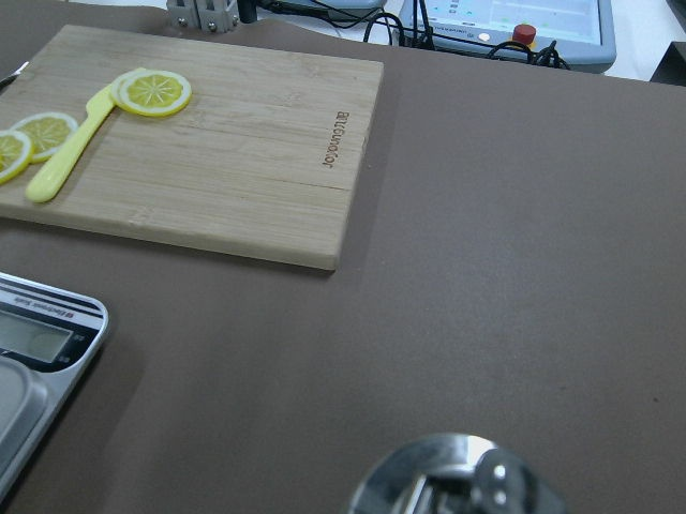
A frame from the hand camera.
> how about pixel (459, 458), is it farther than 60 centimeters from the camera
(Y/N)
N
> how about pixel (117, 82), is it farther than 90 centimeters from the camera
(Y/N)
N
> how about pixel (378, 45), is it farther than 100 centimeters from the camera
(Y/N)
N
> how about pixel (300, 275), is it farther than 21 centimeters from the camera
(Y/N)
Y
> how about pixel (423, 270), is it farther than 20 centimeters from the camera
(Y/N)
Y
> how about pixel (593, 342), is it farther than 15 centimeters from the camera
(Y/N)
Y
